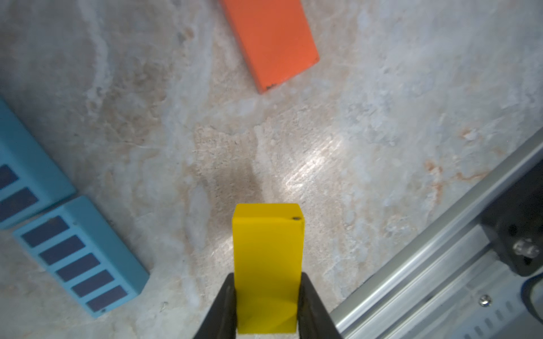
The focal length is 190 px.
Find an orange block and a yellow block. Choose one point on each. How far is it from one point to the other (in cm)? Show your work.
Orange block: pixel (273, 41), depth ≈ 8.3 cm
Yellow block: pixel (267, 258), depth ≈ 7.8 cm
Offset across the image ≈ 8.7 cm
Depth offset = 8.3 - 7.8 = 0.5 cm
Distance = √(offset across the image² + depth offset²) = √(8.7² + 0.5²) = 8.7 cm
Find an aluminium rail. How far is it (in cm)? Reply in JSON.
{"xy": [441, 264], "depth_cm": 14.7}
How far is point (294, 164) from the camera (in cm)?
11.4
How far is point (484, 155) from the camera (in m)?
0.130
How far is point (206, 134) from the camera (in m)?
0.103
